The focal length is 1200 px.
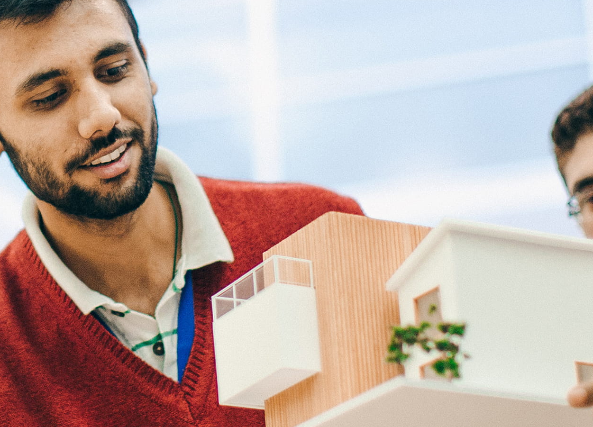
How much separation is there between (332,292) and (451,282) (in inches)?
12.2

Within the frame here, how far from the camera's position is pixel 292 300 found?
87.8 inches

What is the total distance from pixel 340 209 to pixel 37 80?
2.89ft

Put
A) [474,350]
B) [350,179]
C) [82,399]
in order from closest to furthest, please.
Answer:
[474,350]
[82,399]
[350,179]

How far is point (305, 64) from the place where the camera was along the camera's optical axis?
40.0 feet

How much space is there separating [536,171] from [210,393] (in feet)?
27.8

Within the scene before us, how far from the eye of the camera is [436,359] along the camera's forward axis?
196 cm

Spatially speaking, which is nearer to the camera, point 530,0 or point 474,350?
point 474,350

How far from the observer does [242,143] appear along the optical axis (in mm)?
12193

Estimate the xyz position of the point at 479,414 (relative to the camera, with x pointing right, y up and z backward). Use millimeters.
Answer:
(295, -324, -1913)

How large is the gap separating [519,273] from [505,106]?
9.39 m

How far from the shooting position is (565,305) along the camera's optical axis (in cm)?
209

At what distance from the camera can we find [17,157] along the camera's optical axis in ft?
10.0

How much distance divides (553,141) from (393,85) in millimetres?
7907

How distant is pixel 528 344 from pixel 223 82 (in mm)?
10580

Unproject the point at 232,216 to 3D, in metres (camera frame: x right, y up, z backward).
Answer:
(-0.17, -0.01, -3.19)

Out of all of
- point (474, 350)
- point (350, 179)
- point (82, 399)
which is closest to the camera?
point (474, 350)

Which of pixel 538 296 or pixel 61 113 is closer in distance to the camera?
pixel 538 296

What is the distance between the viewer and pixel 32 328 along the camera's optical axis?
3.05 meters

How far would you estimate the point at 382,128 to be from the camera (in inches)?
458

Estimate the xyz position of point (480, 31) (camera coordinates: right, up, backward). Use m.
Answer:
(1.76, 1.74, -11.55)

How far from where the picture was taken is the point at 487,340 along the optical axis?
201 centimetres
